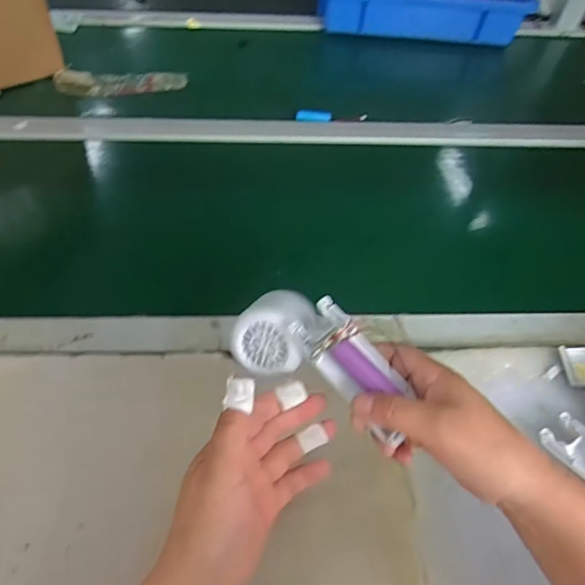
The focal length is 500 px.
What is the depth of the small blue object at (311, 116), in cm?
73.3
